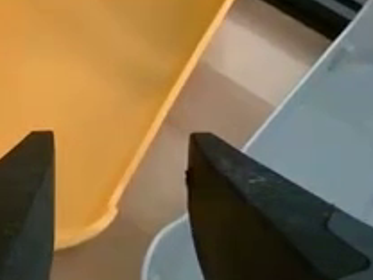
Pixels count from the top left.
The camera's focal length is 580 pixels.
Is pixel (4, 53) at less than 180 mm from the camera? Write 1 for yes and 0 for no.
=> 0
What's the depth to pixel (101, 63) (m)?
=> roughly 0.277 m
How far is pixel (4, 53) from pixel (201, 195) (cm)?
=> roughly 19.7 cm
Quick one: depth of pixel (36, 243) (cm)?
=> roughly 7.9 cm
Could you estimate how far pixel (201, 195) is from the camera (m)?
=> roughly 0.100 m
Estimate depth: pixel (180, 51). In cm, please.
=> roughly 28.6 cm
